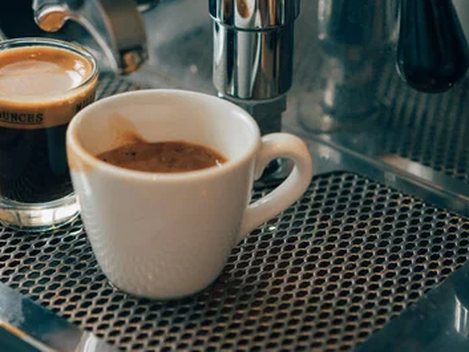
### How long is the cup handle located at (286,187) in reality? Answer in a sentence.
My estimate is 4.3 cm.

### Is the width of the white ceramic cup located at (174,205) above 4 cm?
yep

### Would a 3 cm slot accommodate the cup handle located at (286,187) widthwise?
yep

